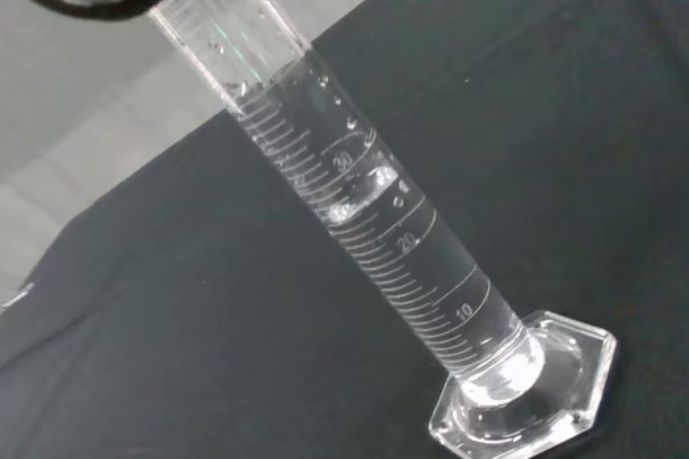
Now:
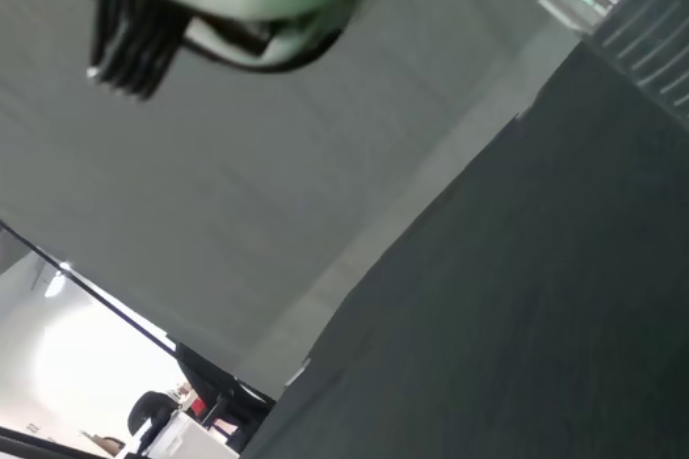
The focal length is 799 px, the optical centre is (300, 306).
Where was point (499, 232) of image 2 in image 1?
[242, 230]
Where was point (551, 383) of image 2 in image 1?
[291, 398]
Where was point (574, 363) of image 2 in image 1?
[307, 387]
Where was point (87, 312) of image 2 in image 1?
out of view
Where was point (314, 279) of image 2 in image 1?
[14, 173]
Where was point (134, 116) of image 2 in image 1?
out of view
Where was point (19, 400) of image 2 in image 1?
out of view
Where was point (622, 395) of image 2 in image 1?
[339, 423]
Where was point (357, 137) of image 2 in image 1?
[79, 35]
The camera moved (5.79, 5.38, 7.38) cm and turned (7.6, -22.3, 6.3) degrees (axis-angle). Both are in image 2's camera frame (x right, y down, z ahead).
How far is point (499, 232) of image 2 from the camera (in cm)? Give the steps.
Same point in image 1: (242, 230)
Lens distortion: small
Corrected for the turn = (242, 230) rotated by (-7.6, 22.3, -6.3) degrees = (559, 326)
Disparity in y = 326 - 232 = 94 px
Pixels from centre = 326 - 306 = 20 px
Depth = (focal length · move down - pixels from centre · move ahead) / disparity = (799 · 5.38 - 20 · 7.38) / 94 = (4298.62 - 147.6) / 94 = 4151.02 / 94 = 44.2 cm
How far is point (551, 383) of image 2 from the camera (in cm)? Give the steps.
Same point in image 1: (291, 398)
Lens distortion: small
Corrected for the turn = (291, 398) rotated by (-7.6, 22.3, -6.3) degrees = (639, 503)
Disparity in y = 503 - 383 = 120 px
Pixels from centre = 503 - 306 = 197 px
Depth = (focal length · move down - pixels from centre · move ahead) / disparity = (799 · 5.38 - 197 · 7.38) / 120 = (4298.62 - 1453.86) / 120 = 2844.76 / 120 = 23.7 cm
